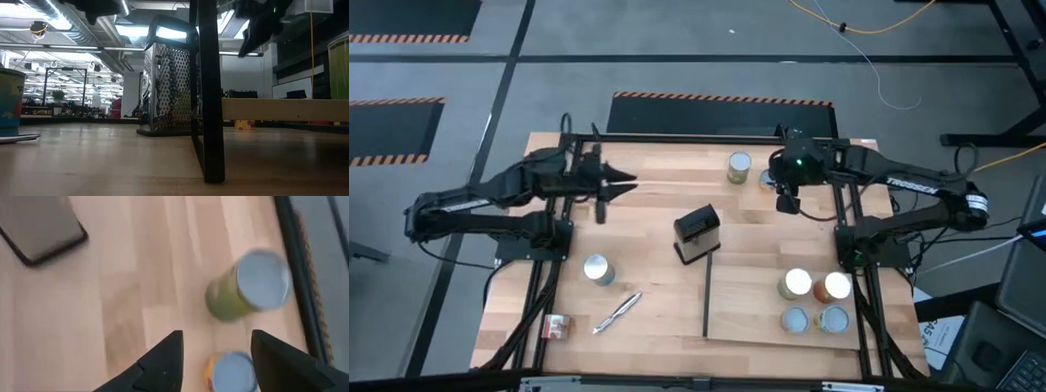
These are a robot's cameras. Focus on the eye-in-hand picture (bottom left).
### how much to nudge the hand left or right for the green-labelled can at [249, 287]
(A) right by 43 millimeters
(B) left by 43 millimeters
A

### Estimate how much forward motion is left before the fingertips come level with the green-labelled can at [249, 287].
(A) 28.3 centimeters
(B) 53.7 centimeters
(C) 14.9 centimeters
C

